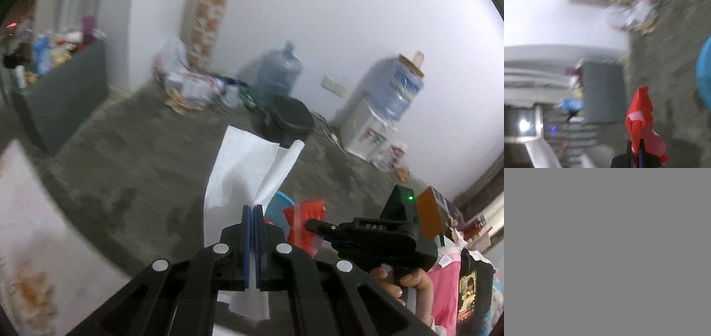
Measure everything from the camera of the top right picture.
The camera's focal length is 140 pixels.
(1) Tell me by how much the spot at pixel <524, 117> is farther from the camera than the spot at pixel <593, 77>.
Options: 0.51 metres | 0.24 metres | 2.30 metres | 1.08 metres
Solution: 1.08 metres
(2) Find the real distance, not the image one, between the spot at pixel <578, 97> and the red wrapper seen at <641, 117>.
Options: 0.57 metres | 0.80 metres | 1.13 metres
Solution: 1.13 metres
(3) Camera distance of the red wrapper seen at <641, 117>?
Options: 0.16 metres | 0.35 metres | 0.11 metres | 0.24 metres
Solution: 0.11 metres
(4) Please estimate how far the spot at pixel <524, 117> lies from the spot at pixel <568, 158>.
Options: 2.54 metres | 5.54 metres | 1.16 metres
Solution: 1.16 metres
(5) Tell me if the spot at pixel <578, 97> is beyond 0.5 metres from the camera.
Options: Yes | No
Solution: Yes
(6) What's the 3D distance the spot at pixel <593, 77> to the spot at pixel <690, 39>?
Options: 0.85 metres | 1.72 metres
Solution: 0.85 metres
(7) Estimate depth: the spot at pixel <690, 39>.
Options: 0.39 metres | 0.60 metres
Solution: 0.60 metres
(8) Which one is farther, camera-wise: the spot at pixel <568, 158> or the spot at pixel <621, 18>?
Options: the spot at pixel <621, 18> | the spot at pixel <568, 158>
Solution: the spot at pixel <568, 158>
